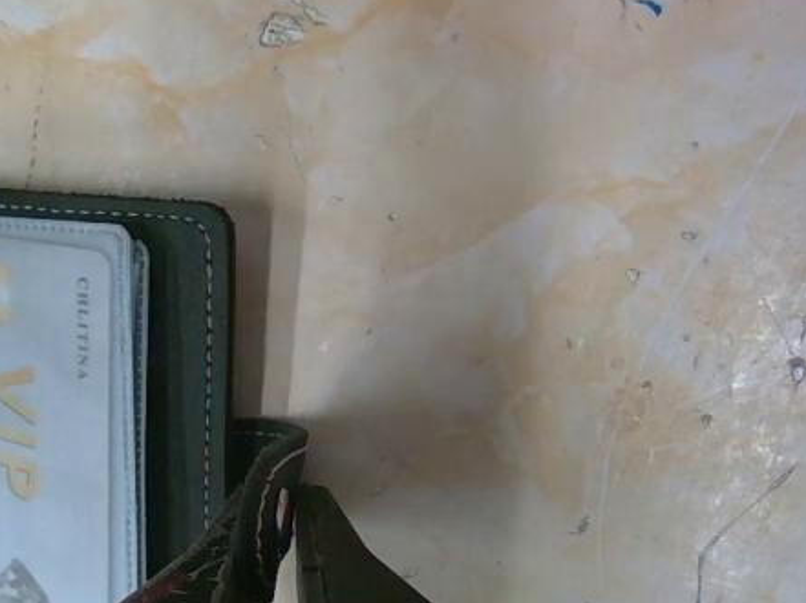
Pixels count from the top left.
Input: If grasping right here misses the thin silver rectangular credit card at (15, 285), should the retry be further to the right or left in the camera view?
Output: Left.
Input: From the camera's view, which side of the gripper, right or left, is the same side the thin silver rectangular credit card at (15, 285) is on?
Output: Left.
